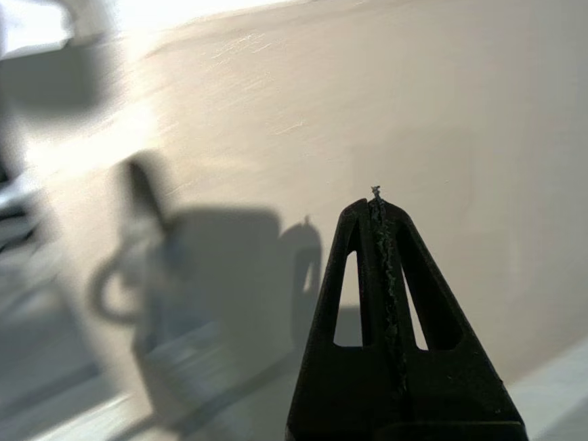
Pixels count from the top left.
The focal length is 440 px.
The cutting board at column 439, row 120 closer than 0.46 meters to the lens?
yep
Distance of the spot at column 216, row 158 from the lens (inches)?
Depth: 8.7 inches.
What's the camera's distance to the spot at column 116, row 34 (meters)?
Estimated at 0.204 meters.
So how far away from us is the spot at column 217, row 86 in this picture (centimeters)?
The camera is 21.7 centimeters from the spot at column 217, row 86.
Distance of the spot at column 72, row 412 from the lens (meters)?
Somewhere near 0.214 meters.
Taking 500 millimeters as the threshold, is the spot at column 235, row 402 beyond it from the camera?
nope
